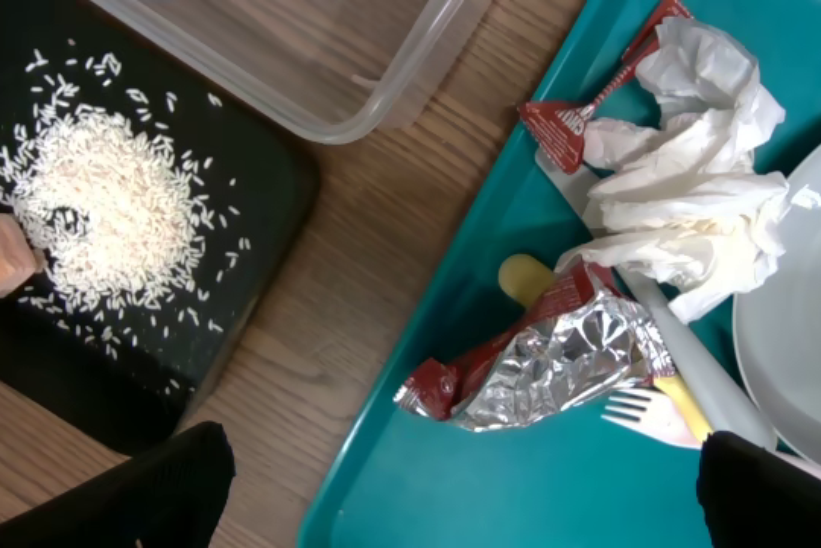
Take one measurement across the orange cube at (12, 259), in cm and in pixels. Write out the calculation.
Real span ≈ 4.1 cm
Opposite edges: (12, 216), (12, 291)
Span in pixels = 291 - 216 = 75 px
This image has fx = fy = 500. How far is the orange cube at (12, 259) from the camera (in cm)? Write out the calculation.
Distance from the camera = focal length * real span / span in pixels = 500 * 4.1 / 75 = 27.3 cm
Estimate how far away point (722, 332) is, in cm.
24.1
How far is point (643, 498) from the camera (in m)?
0.265
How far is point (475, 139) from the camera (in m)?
0.239
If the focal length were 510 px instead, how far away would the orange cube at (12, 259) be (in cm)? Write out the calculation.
Distance from the camera = focal length * real span / span in pixels = 510 * 4.1 / 75 = 27.9 cm
